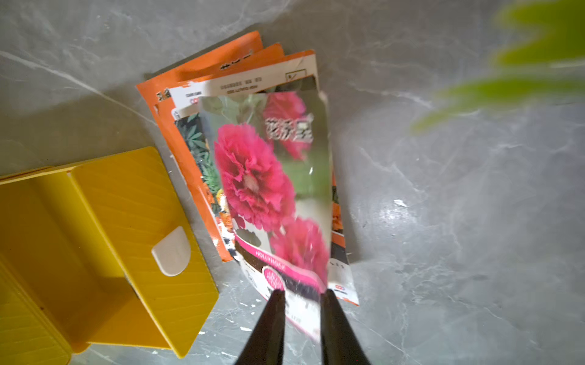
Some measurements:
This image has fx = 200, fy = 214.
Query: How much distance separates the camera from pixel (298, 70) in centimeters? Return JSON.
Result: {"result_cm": 13.2}
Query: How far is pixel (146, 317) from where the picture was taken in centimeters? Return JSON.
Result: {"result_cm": 24.8}
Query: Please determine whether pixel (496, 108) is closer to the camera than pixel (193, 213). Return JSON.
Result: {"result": true}
